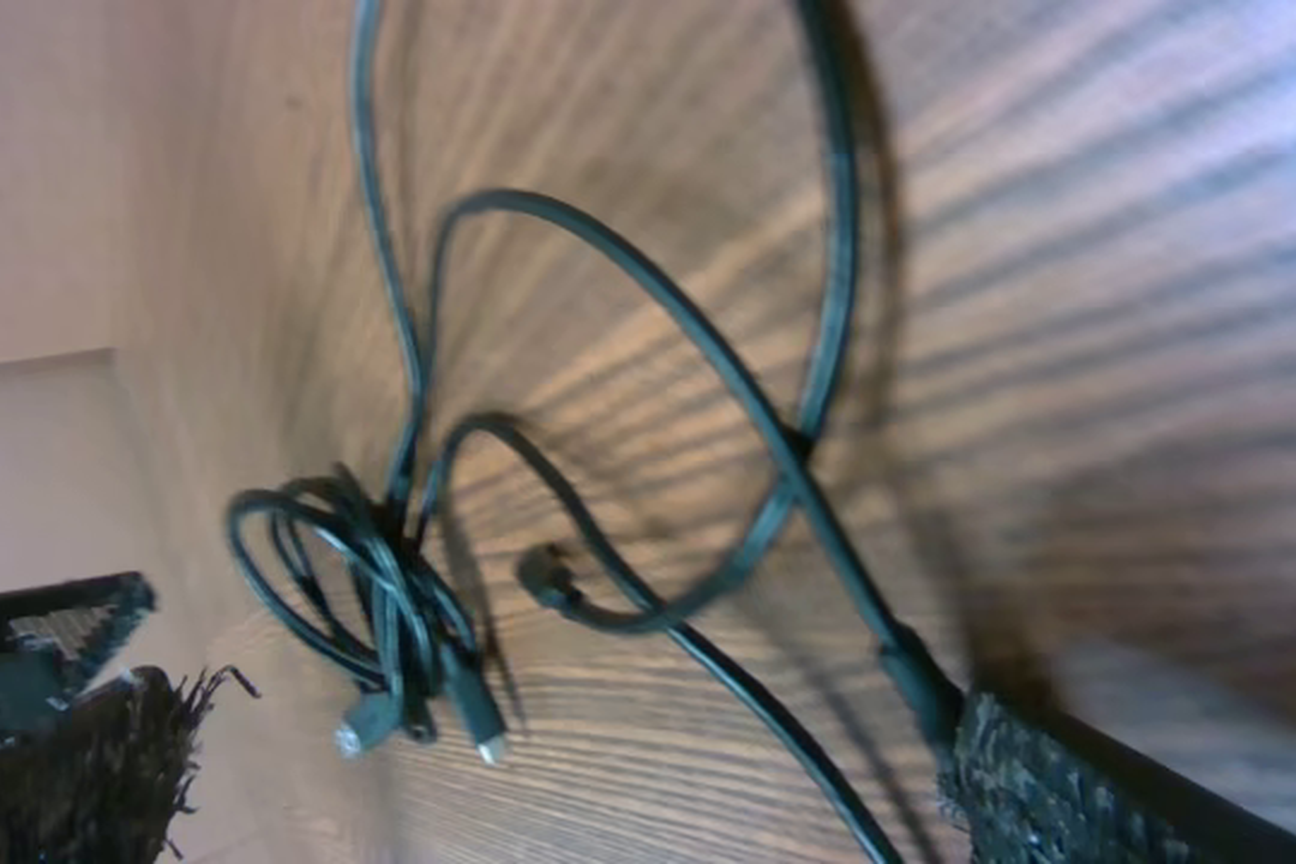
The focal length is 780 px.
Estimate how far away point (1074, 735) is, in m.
0.076
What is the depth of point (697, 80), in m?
0.130
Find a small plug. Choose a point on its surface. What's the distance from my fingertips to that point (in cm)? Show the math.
Where the fingertips would meet: at (581, 714), depth: about 9.5 cm
Small plug: at (471, 697), depth: about 24.1 cm
Ahead = object depth - fingertip depth = 24.1 - 9.5 = 14.6 cm
Right of the fingertips: about -3.4 cm
Down from the fingertips: about 4.8 cm
Total distance = sqrt(ahead^2 + right^2 + down^2) = sqrt(14.6^2 + (-3.4)^2 + 4.8^2) = 15.7 cm
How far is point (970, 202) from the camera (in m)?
0.100
